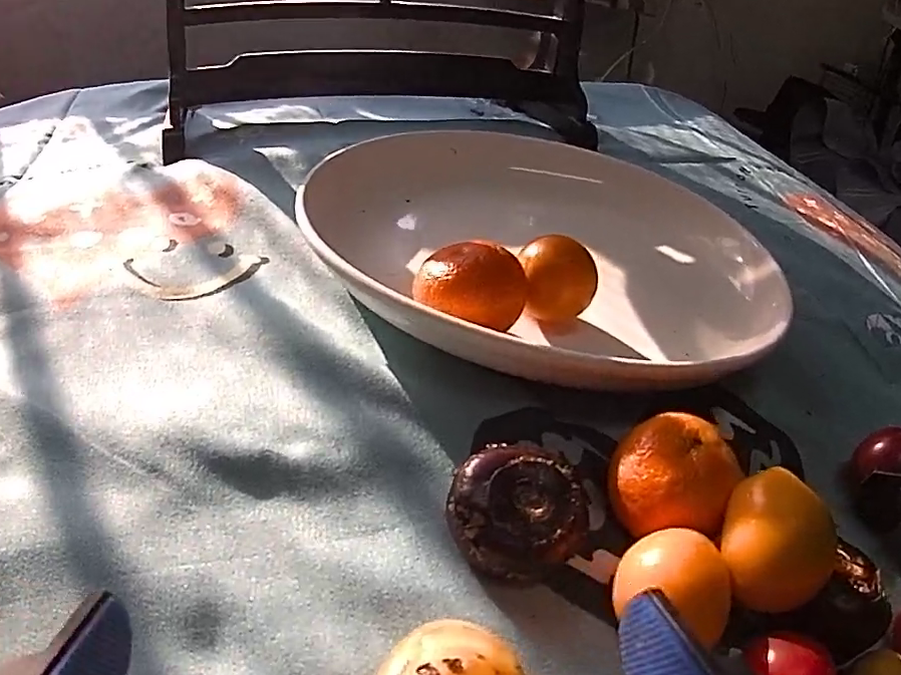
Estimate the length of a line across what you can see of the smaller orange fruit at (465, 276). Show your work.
Physical size ≈ 4.1 cm
Opposite edges: (424, 262), (526, 297)
Size in pixels = √((526 - 424)² + (297 - 262)²) = 108 px
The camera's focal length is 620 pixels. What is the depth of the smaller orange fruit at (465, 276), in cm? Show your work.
Distance from the camera = focal length × physical size / size in pixels = 620 × 4.1 / 108 = 23.5 cm
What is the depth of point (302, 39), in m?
0.931
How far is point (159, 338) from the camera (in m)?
0.247
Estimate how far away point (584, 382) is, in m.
0.209
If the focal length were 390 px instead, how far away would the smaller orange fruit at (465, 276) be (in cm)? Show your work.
Distance from the camera = focal length × physical size / size in pixels = 390 × 4.1 / 108 = 14.8 cm
